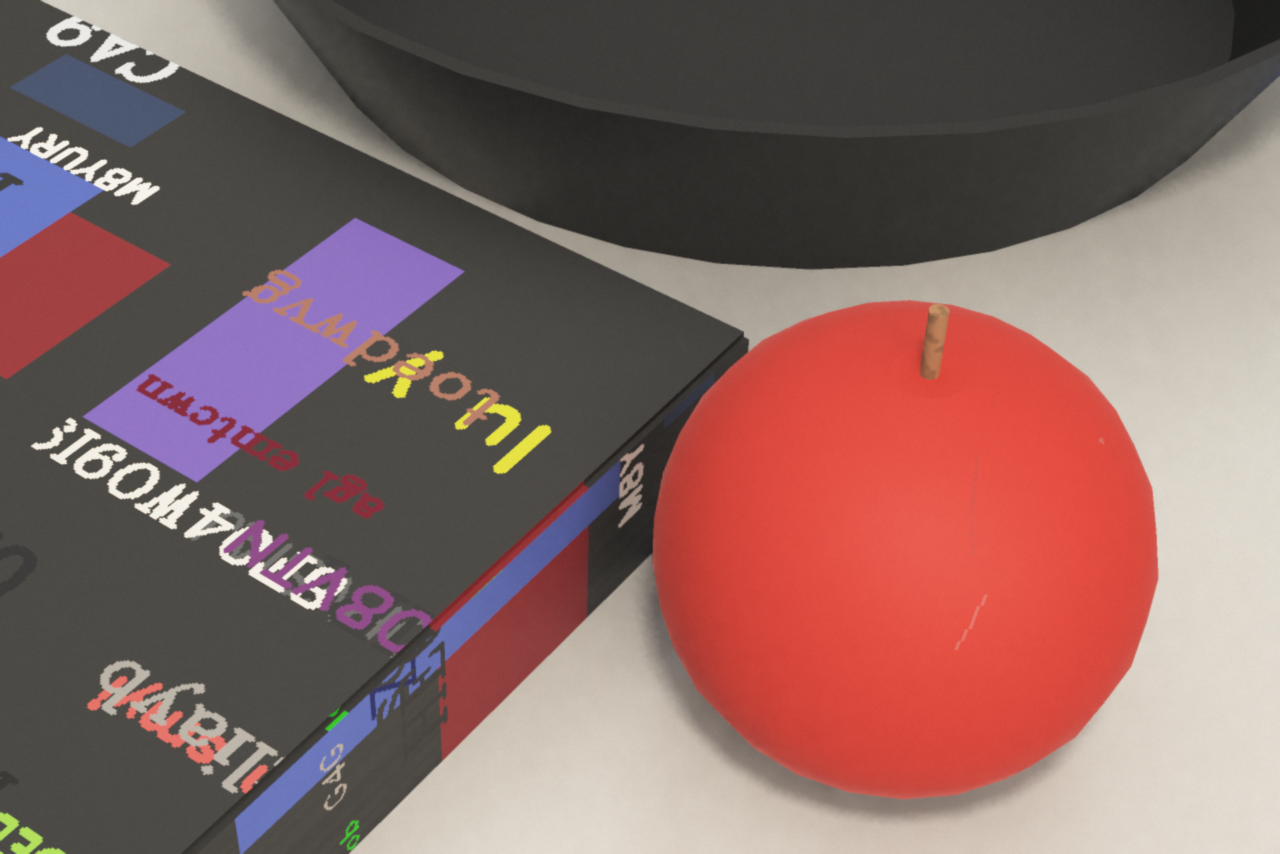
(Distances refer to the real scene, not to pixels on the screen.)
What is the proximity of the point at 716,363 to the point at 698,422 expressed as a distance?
42mm

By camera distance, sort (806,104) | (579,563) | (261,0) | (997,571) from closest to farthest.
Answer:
(997,571)
(579,563)
(806,104)
(261,0)

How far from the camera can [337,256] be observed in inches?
13.72

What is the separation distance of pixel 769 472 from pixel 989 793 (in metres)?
0.065

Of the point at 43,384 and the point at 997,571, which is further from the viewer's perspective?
the point at 43,384

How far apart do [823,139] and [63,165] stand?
4.85 inches

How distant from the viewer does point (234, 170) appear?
364 mm

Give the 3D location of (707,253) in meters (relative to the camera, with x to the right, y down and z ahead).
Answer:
(0.012, -0.030, 0.391)

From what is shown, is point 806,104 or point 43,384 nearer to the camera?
point 43,384

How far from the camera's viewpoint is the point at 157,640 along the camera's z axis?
0.289 metres

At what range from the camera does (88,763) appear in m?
0.274

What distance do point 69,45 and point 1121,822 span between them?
0.220 metres

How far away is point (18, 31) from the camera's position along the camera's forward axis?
0.392 meters

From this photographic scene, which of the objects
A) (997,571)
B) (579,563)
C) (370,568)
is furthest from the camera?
(579,563)

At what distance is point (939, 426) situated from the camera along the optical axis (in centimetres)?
27.4

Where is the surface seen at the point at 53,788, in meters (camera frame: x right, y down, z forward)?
(-0.071, 0.044, 0.271)

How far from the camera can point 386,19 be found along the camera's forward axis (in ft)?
1.450

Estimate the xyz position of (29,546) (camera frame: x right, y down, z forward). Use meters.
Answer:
(-0.082, 0.016, 0.300)

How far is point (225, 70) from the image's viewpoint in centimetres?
43.4

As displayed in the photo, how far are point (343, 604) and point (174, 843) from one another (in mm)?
42

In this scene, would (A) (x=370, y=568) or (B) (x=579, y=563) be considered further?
(B) (x=579, y=563)

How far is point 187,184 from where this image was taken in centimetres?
36.1

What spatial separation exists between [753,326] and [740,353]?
0.148 feet
